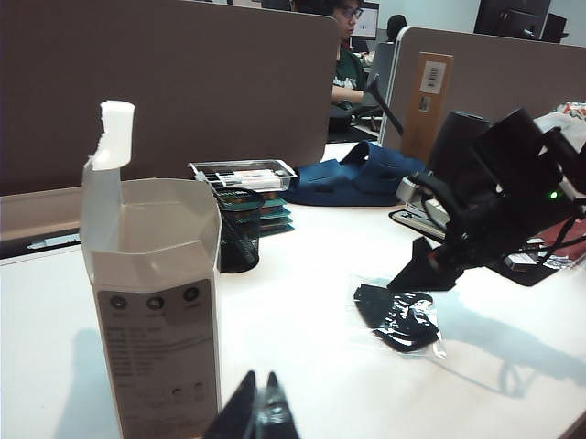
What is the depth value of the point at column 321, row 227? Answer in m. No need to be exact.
0.74m.
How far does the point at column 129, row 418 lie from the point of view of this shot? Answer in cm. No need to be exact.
Around 32cm.
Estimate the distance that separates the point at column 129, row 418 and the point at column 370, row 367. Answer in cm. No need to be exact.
Approximately 24cm.
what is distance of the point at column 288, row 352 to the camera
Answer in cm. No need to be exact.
Maybe 45cm.
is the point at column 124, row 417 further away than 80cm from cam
Nope.
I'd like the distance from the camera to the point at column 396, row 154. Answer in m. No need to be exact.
0.86m.
